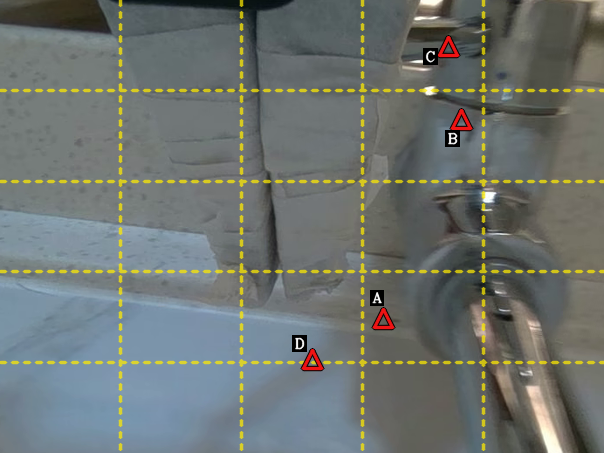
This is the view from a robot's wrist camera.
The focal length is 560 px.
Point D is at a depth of 23 centimetres.
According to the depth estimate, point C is 18 centimetres from the camera.
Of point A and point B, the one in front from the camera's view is point B.
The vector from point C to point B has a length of 2 centimetres.
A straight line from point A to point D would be 4 centimetres long.
